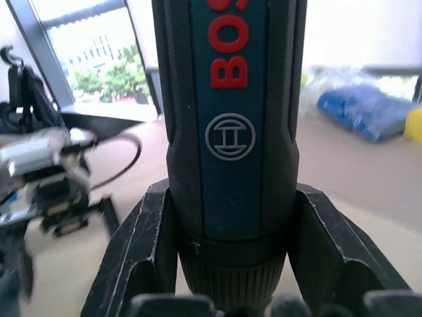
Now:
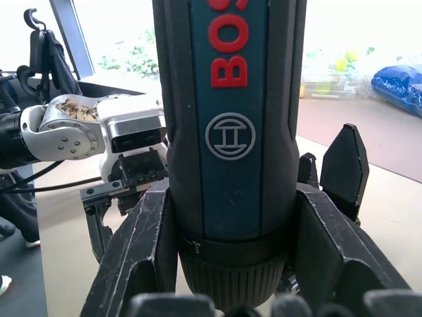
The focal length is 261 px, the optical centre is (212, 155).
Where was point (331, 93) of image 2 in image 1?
hidden
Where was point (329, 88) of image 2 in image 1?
hidden
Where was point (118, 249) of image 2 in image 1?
on the gripper
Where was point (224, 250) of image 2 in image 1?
on the gripper
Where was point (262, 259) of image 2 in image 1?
on the gripper
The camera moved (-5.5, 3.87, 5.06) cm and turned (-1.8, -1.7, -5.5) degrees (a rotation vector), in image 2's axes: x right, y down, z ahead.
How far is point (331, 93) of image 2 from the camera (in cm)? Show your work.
Same point in image 1: hidden, so can't triangulate
Depth ≈ 56.7 cm
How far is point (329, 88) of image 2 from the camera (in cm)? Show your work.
Same point in image 1: hidden, so can't triangulate
Depth ≈ 56.7 cm
